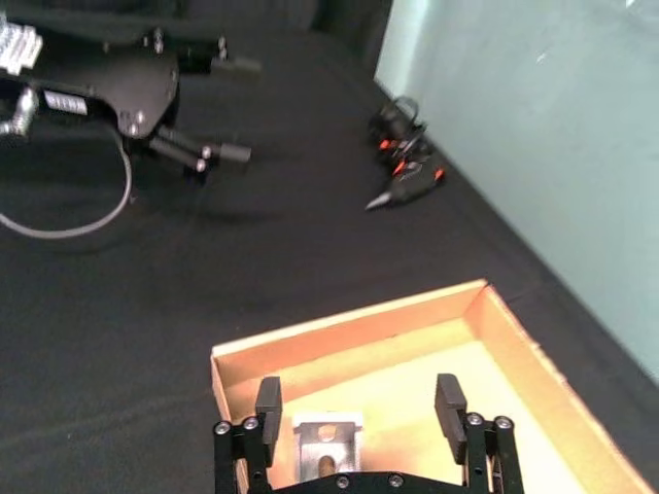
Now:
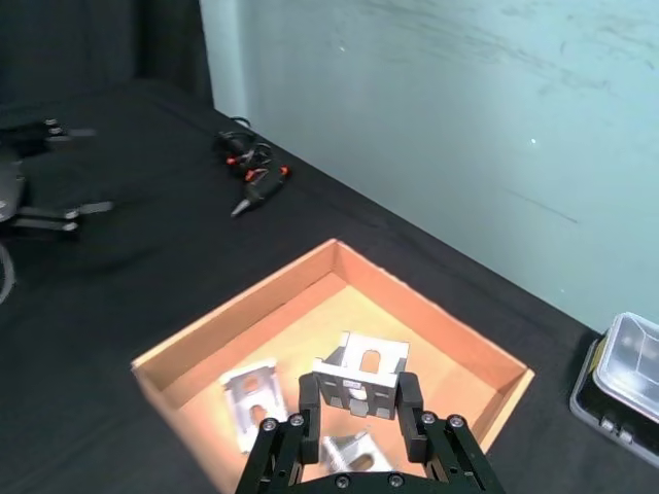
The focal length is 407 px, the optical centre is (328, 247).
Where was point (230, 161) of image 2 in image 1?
[383, 145]
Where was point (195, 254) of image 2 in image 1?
[313, 237]
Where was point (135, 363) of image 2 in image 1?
[214, 351]
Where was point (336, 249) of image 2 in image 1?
[481, 294]
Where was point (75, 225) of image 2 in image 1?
[207, 166]
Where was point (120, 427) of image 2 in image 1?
[174, 412]
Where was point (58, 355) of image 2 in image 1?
[142, 297]
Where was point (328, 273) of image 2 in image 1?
[458, 317]
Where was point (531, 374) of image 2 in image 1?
out of view
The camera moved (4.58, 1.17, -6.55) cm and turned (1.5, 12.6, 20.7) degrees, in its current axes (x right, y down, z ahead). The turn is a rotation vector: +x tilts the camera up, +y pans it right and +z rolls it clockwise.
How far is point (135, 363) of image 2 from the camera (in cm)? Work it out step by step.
Match in image 1: (214, 351)
Lens distortion: small
Without the rotation = (214, 351) rotated by (-1.5, -12.6, -20.7) degrees = (162, 425)
Shift in y = 425 − 363 = 62 px
Pixels from centre = 425 − 247 = 178 px
Depth = (focal length × move down − pixels from centre × move ahead) / shift = (407 × 1.17 − 178 × (-6.55)) / 62 = (476.19 − (-1165.9)) / 62 = 1642.09 / 62 = 26.5 cm
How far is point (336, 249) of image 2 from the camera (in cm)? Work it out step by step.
Match in image 1: (481, 294)
Lens distortion: small
Without the rotation = (481, 294) rotated by (-1.5, -12.6, -20.7) degrees = (395, 263)
Shift in x = 395 − 336 = 59 px
Pixels from centre = 395 − 328 = 67 px
Depth = (focal length × move right − pixels from centre × move ahead) / shift = (407 × 4.58 − 67 × (-6.55)) / 59 = (1864.06 − (-438.85)) / 59 = 2302.91 / 59 = 39.0 cm
